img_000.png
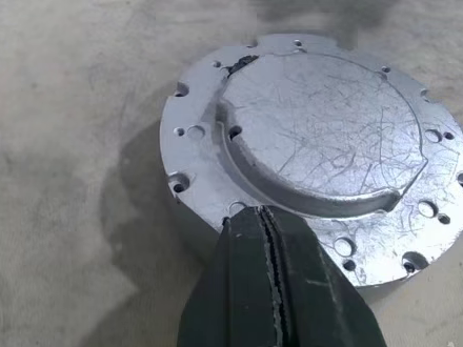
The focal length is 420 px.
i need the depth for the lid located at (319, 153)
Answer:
4.3 in
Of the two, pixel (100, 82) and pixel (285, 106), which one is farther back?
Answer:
pixel (100, 82)
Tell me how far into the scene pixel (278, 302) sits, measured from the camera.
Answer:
2.5 in
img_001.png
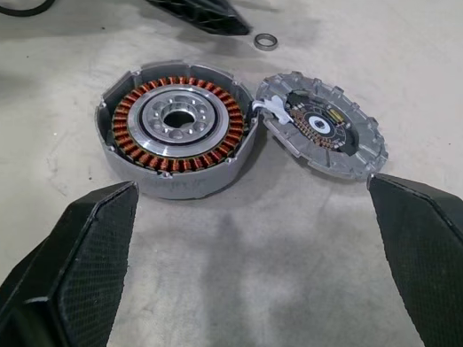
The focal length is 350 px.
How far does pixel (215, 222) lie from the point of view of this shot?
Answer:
7.5 in
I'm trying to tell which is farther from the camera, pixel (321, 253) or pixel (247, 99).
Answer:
pixel (247, 99)
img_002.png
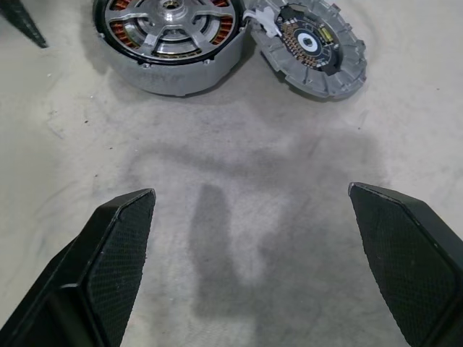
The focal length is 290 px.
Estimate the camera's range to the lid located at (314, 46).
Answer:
7.5 in
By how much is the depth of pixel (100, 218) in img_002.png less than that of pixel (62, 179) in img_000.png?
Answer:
2.7 in
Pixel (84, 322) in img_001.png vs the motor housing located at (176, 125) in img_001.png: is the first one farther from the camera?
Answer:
no
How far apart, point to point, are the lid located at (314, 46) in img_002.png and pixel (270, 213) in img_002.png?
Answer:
4.6 in
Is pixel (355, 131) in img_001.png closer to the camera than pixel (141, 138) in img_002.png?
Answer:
no
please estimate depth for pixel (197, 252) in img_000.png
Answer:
4.8 in
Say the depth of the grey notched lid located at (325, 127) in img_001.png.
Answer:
8.9 in
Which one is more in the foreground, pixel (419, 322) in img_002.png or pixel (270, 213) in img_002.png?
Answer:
pixel (419, 322) in img_002.png
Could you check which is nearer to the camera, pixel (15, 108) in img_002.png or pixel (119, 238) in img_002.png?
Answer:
pixel (119, 238) in img_002.png
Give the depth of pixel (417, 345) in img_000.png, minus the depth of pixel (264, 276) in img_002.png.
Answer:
-1.2 in
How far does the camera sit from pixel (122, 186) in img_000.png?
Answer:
5.6 in
